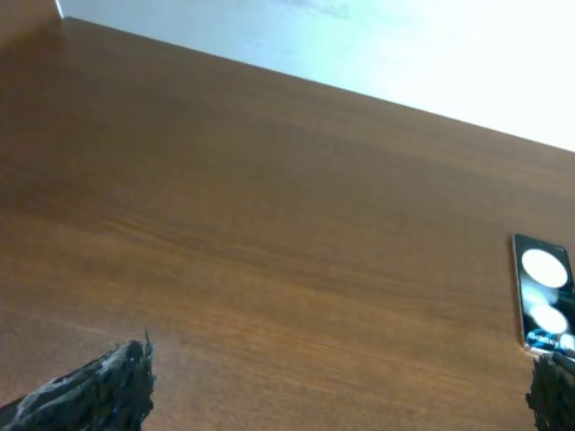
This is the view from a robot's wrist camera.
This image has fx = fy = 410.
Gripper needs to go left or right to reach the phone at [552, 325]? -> right
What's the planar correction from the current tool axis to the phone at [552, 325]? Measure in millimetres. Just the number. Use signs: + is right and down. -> 214, 210
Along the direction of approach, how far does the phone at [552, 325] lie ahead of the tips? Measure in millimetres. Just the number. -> 271
